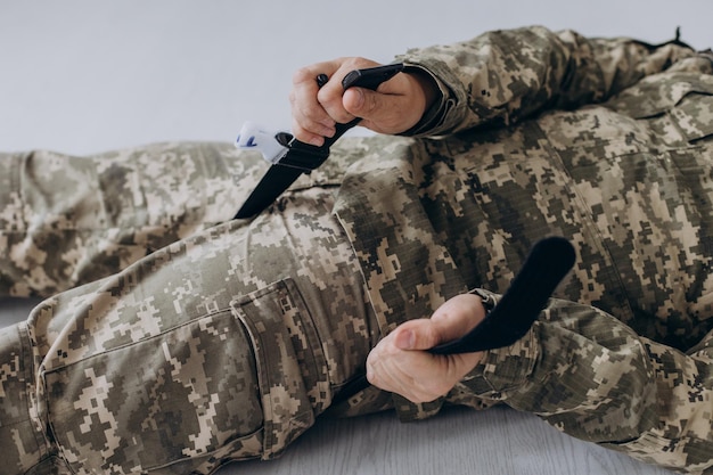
Question: distance camera the cargo pocket @ (x=285, y=361)
Answer: around 134 centimetres

Question: the depth at point (x=328, y=250)?
Answer: around 139 centimetres

Question: Any idea how far point (x=474, y=165) is from the cargo pocket @ (x=285, y=361)?
Answer: around 33 centimetres

Question: Measure how far point (x=17, y=242) and point (x=465, y=311) are from each other.
Answer: around 59 centimetres

Question: Check whether the distance from the camera to point (x=474, y=165) is below 62 centimetres.
Answer: no

Question: what is distance of point (x=465, y=311) to the camera
Answer: around 127 centimetres

